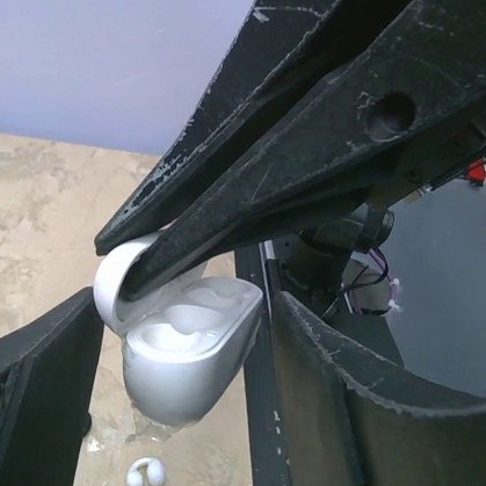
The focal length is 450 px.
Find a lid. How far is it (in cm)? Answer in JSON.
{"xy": [118, 313], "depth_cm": 11.2}
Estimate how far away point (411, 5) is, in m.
0.077
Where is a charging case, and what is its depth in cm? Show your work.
Position in the image: (188, 333)
Endpoints: (94, 295), (237, 370)
Apparent span = √((237 - 94)² + (370 - 295)²) = 161 px
Physical span ≈ 4.4 cm
Depth = focal length × physical span / apparent span = 450 × 4.4 / 161 = 12.3 cm
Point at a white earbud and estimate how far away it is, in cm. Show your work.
Position in the image: (154, 470)
Endpoints: (127, 474), (165, 474)
Apparent span = 165 - 127 = 38 px
Physical span ≈ 2.8 cm
Depth = focal length × physical span / apparent span = 450 × 2.8 / 38 = 33.2 cm
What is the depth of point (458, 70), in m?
0.075
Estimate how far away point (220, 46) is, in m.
0.638
